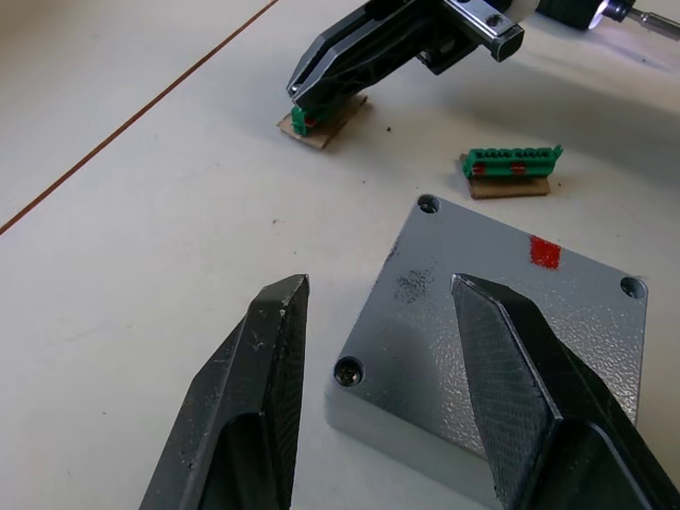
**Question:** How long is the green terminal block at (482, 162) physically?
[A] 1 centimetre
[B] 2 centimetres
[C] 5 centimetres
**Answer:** [C] 5 centimetres

